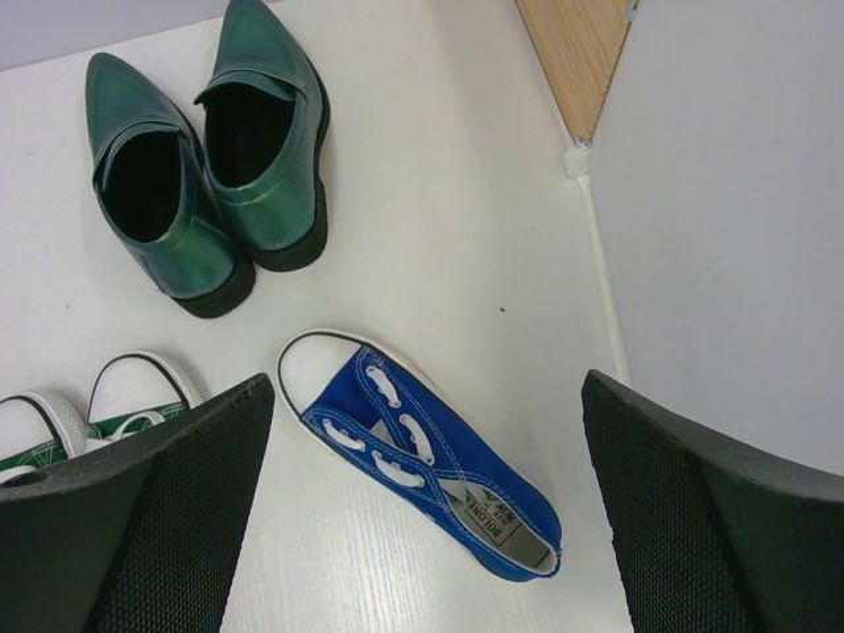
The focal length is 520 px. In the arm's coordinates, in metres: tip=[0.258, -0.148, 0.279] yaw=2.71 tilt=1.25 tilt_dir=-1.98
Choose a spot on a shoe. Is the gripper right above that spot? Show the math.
Shoe: at (373, 409)
Where the gripper would land: (448, 460)
Gap right in the picture ≈ -0.054 m
Gap up in the picture ≈ 0.038 m
Picture right, in the arm's axes = (cos(yaw), sin(yaw)) = (cos(2.71), sin(2.71)) = (-0.908, 0.418)
Picture up, in the arm's axes = (-sin(yaw), cos(yaw)) = (-0.418, -0.908)
Move = gap right × picture right + gap up × picture up = -0.054 × (-0.908, 0.418) + 0.038 × (-0.418, -0.908) = (0.033, -0.057) m
Target = tip + move = (0.258, -0.148) + (0.033, -0.057) = (0.291, -0.205) m
Length of the move = √(0.033² + (-0.057)²) = 0.066 m
Lined up (within 0.02 m)? 0.066 ≥ 0.02, so no
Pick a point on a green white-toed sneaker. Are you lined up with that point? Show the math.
Green white-toed sneaker: at (141, 389)
Where the gripper would land: (448, 460)
Gap right in the picture ≈ -0.235 m
Gap up in the picture ≈ 0.056 m
Picture right, in the arm's axes = (cos(yaw), sin(yaw)) = (cos(2.71), sin(2.71)) = (-0.908, 0.418)
Picture up, in the arm's axes = (-sin(yaw), cos(yaw)) = (-0.418, -0.908)
Move = gap right × picture right + gap up × picture up = -0.235 × (-0.908, 0.418) + 0.056 × (-0.418, -0.908) = (0.190, -0.149) m
Target = tip + move = (0.258, -0.148) + (0.190, -0.149) = (0.448, -0.297) m
Length of the move = √(0.190² + (-0.149)²) = 0.241 m
Lined up (within 0.02 m)? 0.241 ≥ 0.02, so no
